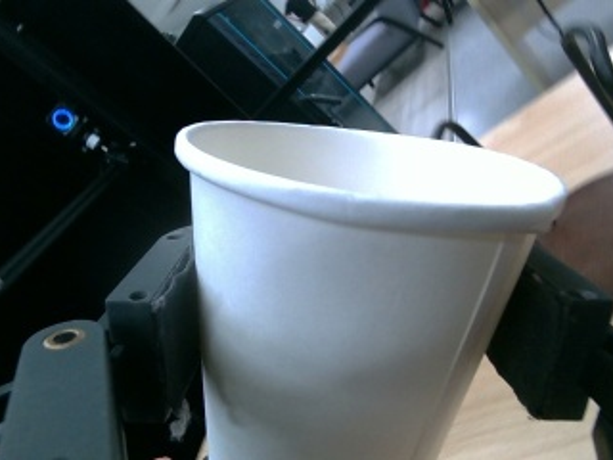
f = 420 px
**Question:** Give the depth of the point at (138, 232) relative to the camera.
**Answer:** Depth: 137.1 cm.

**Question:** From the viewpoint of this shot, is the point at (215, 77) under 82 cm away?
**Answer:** No

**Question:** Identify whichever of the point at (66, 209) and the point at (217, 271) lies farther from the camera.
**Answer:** The more distant is the point at (66, 209).

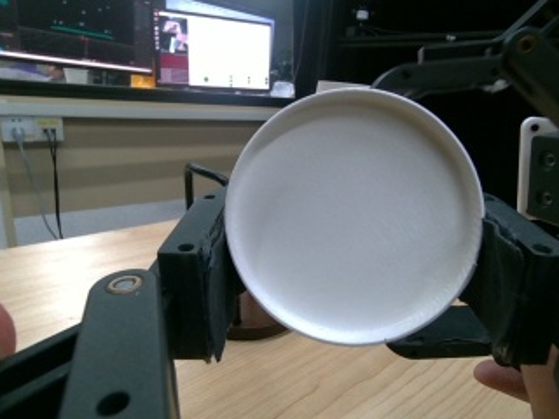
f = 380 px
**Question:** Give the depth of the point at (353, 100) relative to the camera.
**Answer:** Depth: 9.1 cm.

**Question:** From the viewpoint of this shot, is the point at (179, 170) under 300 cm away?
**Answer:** Yes

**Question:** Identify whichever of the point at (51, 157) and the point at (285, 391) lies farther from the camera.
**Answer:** The more distant is the point at (51, 157).

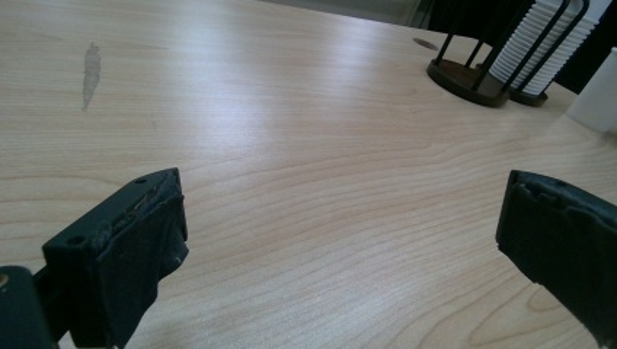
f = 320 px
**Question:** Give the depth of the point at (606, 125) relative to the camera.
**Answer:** Depth: 42.8 cm.

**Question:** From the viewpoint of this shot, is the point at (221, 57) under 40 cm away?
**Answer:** Yes

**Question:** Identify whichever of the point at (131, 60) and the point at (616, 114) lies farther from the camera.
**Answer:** The more distant is the point at (616, 114).

